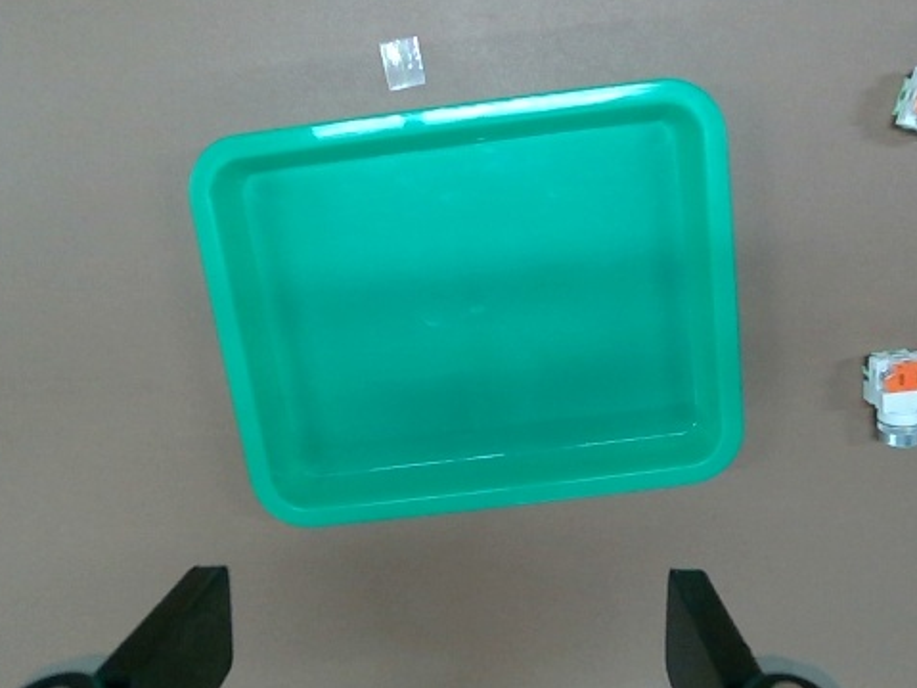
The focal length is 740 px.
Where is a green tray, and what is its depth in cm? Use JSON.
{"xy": [473, 301], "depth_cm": 50.8}
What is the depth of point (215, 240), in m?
0.465
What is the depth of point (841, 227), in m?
0.492
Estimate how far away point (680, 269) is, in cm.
50.2
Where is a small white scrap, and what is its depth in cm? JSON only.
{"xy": [401, 56], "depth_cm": 47.2}
